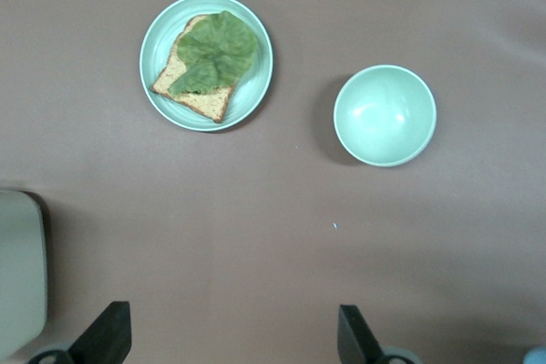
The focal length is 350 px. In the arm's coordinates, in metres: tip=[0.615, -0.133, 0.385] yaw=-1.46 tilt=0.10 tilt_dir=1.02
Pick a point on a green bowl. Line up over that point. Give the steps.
Green bowl: at (385, 112)
Spot straight below the gripper: (270, 222)
Error right in the image ≈ 0.172 m
Error up in the image ≈ 0.161 m
Image right, in the arm's axes = (cos(yaw), sin(yaw)) = (cos(-1.46), sin(-1.46)) = (0.111, -0.994)
Image up, in the arm's axes = (-sin(yaw), cos(yaw)) = (0.994, 0.111)
Move = error right · image right + error up · image up = 0.172 · (0.111, -0.994) + 0.161 · (0.994, 0.111) = (0.179, -0.153) m
Goal = tip + move = (0.615, -0.133) + (0.179, -0.153) = (0.794, -0.286) m
Length of the move = √(0.179² + (-0.153)²) = 0.235 m
Lined up to begin with (within 0.02 m)? 0.235 ≥ 0.02, so no
